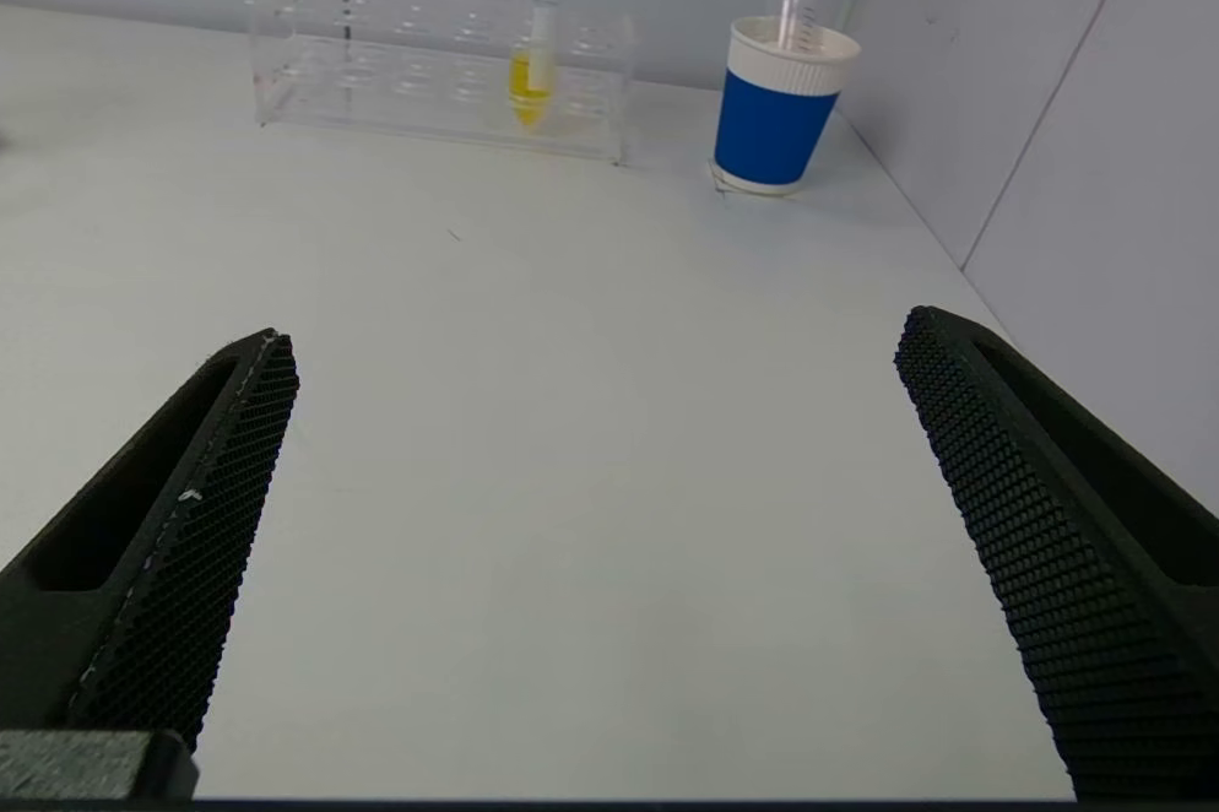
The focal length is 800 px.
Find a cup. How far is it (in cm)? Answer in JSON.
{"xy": [781, 80], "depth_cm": 45.9}
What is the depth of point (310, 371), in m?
0.329
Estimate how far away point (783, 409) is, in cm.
34.4
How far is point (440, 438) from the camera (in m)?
0.307
